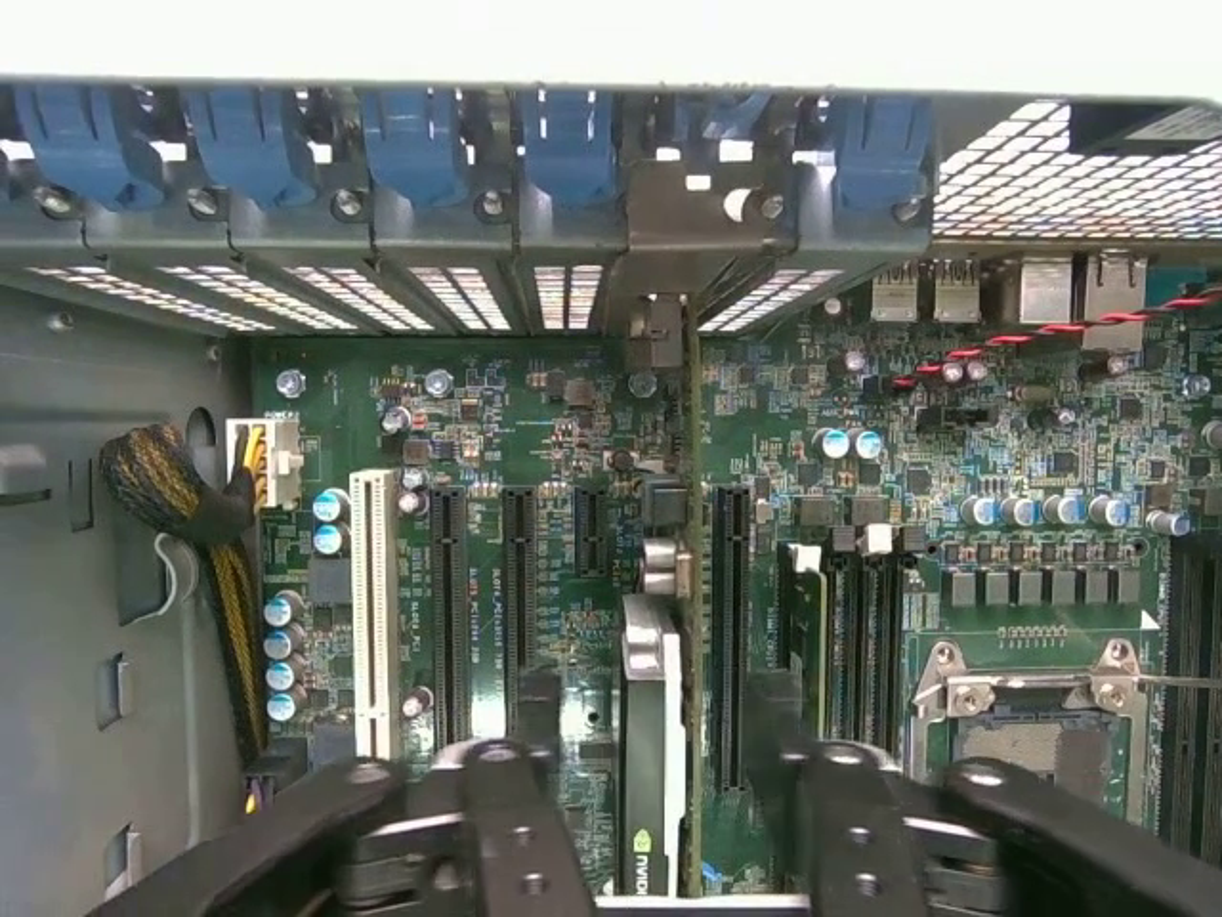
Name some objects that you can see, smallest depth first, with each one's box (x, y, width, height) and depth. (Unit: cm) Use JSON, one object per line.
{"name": "blue plastic clip", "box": [15, 84, 151, 128], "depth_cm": 9.1}
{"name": "blue plastic clip", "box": [183, 88, 136, 122], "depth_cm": 9.2}
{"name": "blue plastic clip", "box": [361, 90, 107, 116], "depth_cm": 9.3}
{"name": "blue plastic clip", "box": [519, 90, 98, 116], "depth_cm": 9.6}
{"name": "blue plastic clip", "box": [827, 97, 107, 115], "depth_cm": 9.6}
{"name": "black yellow cable bundle", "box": [101, 424, 166, 338], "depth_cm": 14.6}
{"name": "white power connector", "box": [225, 418, 79, 92], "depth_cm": 20.0}
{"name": "white expansion slot", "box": [349, 470, 52, 288], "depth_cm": 20.3}
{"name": "silver capacitor", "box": [263, 590, 43, 39], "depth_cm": 21.1}
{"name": "silver capacitor", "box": [263, 623, 43, 38], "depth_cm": 21.1}
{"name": "black expansion slot", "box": [430, 487, 40, 260], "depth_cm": 21.1}
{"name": "black expansion slot", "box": [500, 487, 37, 249], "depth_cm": 21.4}
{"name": "black expansion slot", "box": [573, 487, 36, 92], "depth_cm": 21.6}
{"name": "black expansion slot", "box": [710, 487, 40, 300], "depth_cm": 21.7}
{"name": "silver capacitor", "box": [1001, 497, 34, 30], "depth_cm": 22.2}
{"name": "silver capacitor", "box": [960, 495, 39, 32], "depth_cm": 22.2}
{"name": "silver capacitor", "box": [1088, 495, 42, 32], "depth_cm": 22.3}
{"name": "green computer motherboard", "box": [254, 311, 968, 583], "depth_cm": 22.6}
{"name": "silver capacitor", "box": [1146, 510, 45, 27], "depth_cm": 22.8}
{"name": "black expansion slot", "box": [1159, 533, 63, 332], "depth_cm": 23.3}

